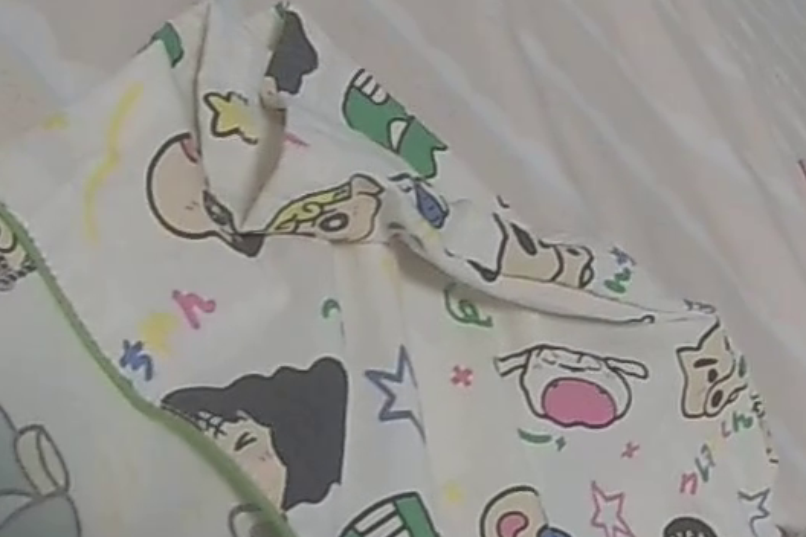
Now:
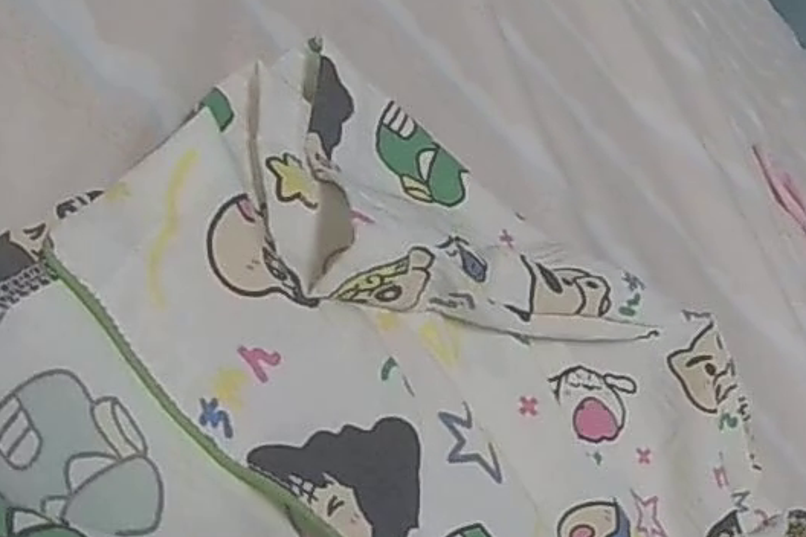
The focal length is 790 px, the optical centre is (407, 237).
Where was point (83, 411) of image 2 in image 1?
[5, 443]
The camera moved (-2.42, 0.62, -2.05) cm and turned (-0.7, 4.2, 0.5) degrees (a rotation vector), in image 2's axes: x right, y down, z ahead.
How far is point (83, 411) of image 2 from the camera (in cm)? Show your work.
Match in image 1: (5, 443)
Lens distortion: too large to triangulate
Estimated depth ≈ 17.6 cm
